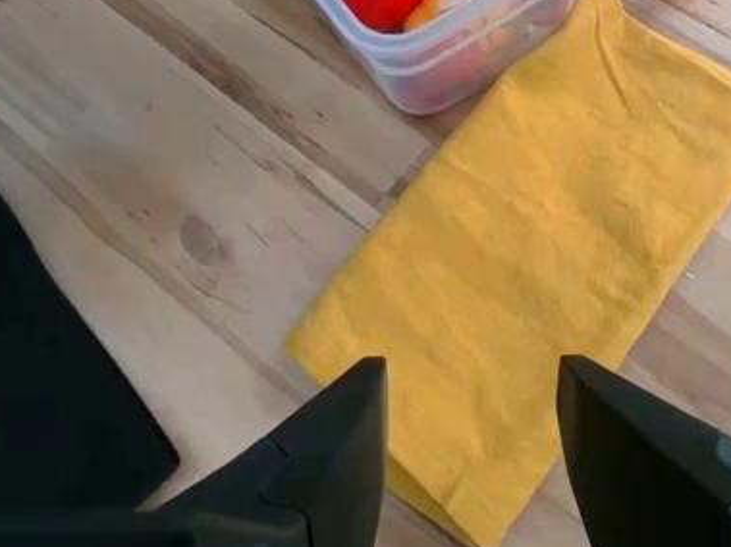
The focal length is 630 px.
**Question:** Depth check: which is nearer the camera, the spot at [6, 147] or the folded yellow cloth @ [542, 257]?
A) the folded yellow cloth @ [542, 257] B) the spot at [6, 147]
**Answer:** A

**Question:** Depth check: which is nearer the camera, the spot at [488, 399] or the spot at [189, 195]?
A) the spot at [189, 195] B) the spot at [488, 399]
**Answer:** B

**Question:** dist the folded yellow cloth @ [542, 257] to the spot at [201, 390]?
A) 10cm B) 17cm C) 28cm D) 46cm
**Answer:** B

